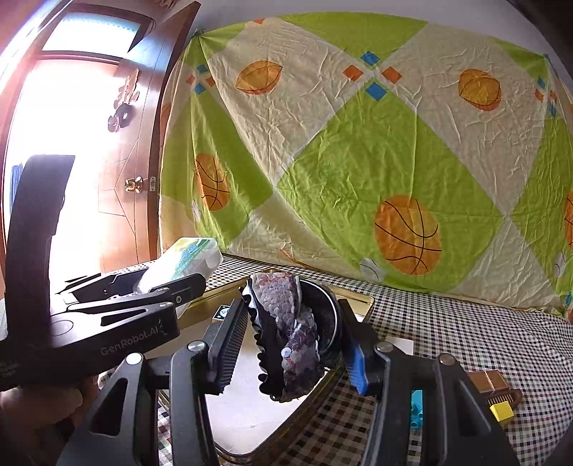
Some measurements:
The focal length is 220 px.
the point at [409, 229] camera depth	39.7 centimeters
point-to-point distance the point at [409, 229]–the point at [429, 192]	8.9 centimeters
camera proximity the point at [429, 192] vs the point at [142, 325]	the point at [142, 325]
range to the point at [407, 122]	35.3 centimeters
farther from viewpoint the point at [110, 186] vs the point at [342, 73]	the point at [110, 186]
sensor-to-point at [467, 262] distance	35.1 centimeters
